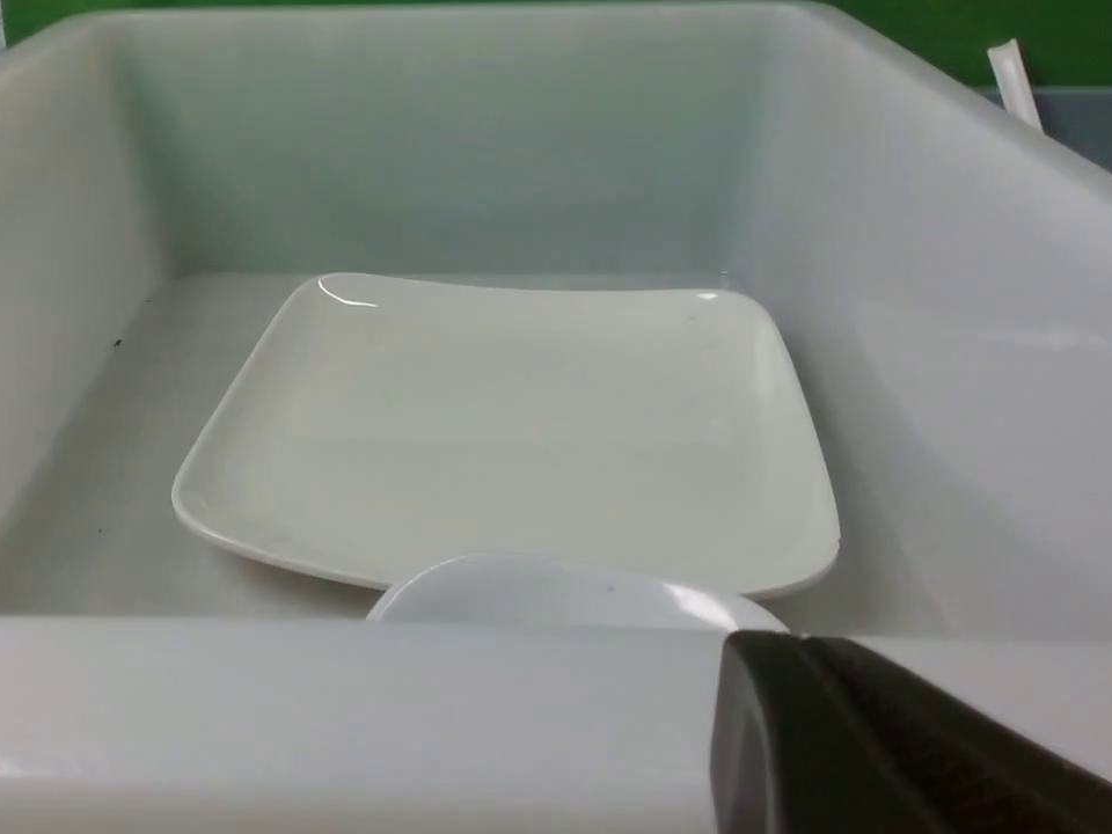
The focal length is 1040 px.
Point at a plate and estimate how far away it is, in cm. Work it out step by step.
Position in the image: (452, 418)
Endpoints: (207, 423), (819, 450)
Apparent size = √((819 - 207)² + (450 - 423)²) = 613 px
Actual size ≈ 25.3 cm
Distance = focal length · actual size / apparent size = 1040 · 25.3 / 613 = 42.9 cm
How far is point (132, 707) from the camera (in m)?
0.148
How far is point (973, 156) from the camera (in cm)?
35.4
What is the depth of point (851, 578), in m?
0.373
